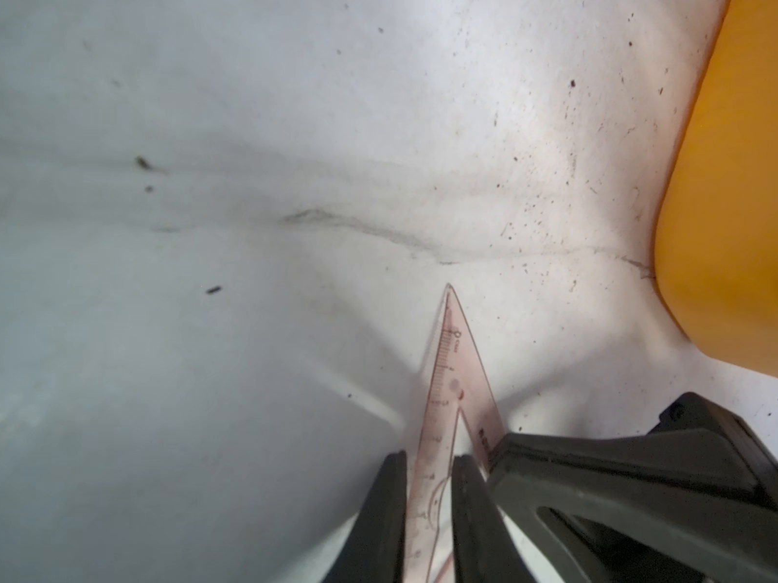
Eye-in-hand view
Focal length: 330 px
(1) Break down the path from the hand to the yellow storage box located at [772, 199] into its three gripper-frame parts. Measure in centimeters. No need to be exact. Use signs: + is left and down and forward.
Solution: [-14, -6, 8]
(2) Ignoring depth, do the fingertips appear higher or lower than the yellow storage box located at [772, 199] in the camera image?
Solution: lower
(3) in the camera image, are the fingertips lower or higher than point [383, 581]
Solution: higher
